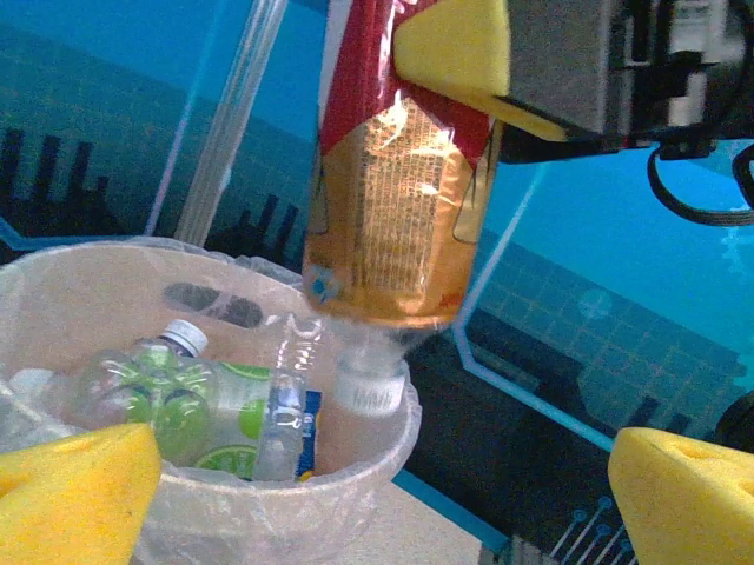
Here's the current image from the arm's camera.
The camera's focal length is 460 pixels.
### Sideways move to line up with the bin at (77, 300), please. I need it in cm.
left 22.0

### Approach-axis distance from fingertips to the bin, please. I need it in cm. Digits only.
21.2

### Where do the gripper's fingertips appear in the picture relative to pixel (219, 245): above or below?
below

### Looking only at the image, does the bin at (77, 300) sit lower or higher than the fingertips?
higher

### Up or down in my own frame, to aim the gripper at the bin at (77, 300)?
down

